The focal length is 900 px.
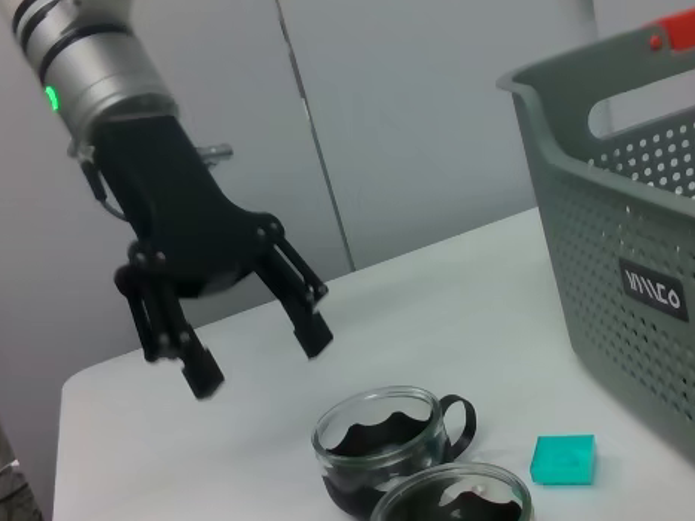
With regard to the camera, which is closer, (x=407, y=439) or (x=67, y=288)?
(x=407, y=439)

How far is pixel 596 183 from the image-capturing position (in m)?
0.454

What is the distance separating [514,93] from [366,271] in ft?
1.274

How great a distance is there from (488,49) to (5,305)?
560 mm

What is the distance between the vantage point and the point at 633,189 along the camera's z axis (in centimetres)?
42.1

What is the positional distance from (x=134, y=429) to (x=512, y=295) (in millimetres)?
323

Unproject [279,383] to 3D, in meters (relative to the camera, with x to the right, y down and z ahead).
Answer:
(-0.054, 0.097, 0.716)

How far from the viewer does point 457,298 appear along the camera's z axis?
2.533ft

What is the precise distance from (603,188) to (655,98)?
1.579 feet

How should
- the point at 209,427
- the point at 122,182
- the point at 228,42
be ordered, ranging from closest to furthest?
the point at 122,182 < the point at 209,427 < the point at 228,42

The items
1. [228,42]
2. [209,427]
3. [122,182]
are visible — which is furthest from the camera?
[228,42]

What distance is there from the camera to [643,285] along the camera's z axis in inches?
17.94

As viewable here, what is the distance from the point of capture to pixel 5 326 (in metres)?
0.948

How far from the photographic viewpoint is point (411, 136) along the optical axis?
94.0 cm

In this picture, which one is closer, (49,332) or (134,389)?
(134,389)

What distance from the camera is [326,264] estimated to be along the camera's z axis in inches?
38.36

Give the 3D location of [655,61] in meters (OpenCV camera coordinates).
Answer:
(0.208, -0.134, 0.607)

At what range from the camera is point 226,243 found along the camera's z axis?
487mm

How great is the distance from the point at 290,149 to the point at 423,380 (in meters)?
0.357

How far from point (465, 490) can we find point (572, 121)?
0.271 m

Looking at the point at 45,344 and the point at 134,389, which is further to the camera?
the point at 45,344

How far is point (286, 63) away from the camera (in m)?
0.896

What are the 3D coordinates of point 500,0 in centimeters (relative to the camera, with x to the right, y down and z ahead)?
(15.3, -26.0, 90.2)
